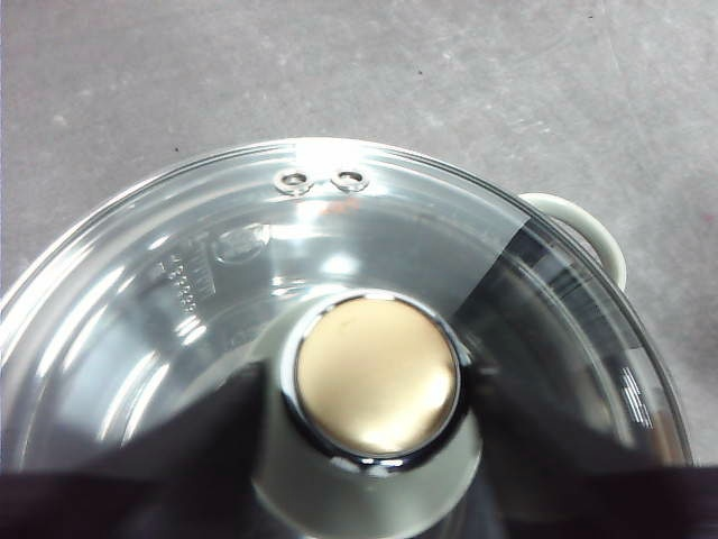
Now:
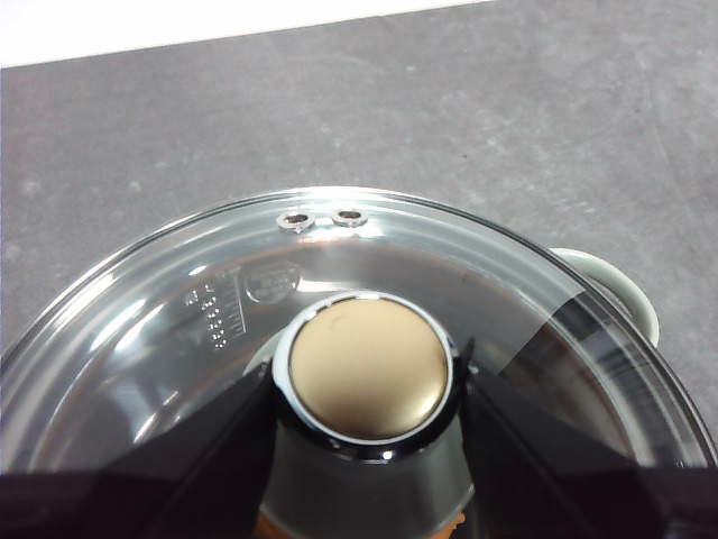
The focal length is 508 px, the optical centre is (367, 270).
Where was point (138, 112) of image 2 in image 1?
[49, 29]
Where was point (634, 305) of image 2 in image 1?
[599, 244]
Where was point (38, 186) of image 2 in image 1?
out of view
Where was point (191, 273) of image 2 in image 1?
[156, 243]
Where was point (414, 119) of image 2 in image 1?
[364, 30]
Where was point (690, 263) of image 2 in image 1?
[638, 181]
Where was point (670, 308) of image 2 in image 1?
[619, 228]
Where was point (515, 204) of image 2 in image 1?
[473, 127]
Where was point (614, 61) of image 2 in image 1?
out of view
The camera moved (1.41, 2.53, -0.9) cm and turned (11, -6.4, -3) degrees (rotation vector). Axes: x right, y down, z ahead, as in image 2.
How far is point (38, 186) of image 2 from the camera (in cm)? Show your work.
In image 1: out of view, so can't triangulate
Estimated depth ≈ 42.1 cm
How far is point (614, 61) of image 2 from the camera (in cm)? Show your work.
In image 1: out of view, so can't triangulate
Estimated depth ≈ 61.9 cm
